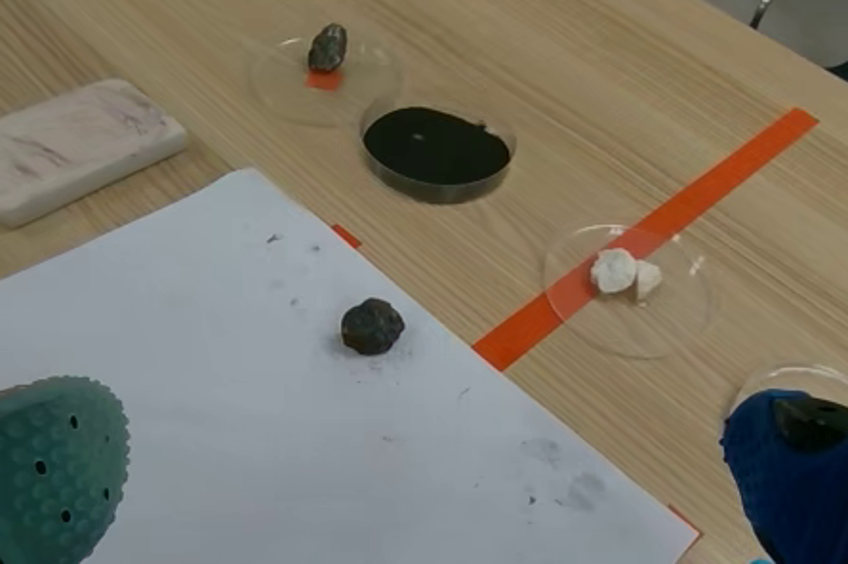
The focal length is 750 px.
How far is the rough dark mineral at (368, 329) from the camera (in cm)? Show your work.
True size ~ 2.6 cm
Opposite edges: (350, 348), (390, 307)
Size in pixels = sqrt((390 - 350)**2 + (348 - 307)**2) = 57 px
Depth = focal length * true size / size in pixels = 750 * 2.6 / 57 = 34.2 cm
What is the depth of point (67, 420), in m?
0.094
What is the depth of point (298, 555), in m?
0.288
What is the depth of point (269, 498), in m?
0.300
